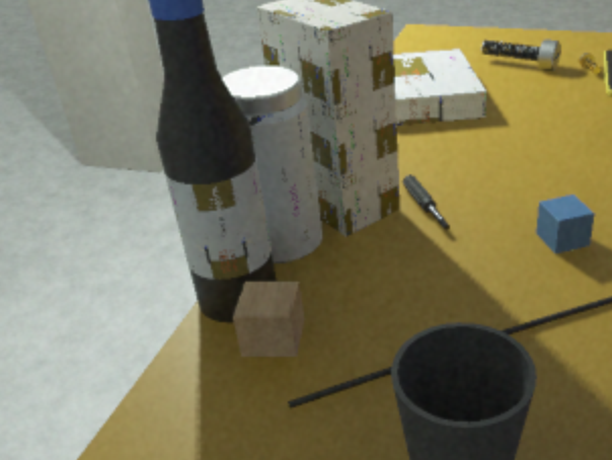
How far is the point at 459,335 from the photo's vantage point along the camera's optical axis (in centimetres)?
35.1

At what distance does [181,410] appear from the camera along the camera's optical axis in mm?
447

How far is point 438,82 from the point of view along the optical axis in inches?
30.49

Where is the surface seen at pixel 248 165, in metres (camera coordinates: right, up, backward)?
(-0.036, 0.042, -0.460)

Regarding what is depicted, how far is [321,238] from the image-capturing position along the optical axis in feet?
1.892

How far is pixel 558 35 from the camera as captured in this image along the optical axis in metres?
0.966

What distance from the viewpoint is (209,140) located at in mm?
436

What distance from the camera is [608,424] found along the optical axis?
39.0 cm

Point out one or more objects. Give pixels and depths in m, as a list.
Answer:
- bolt (525, 53): 0.860 m
- cube (564, 223): 0.520 m
- bottle (207, 155): 0.439 m

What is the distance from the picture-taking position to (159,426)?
1.436 ft
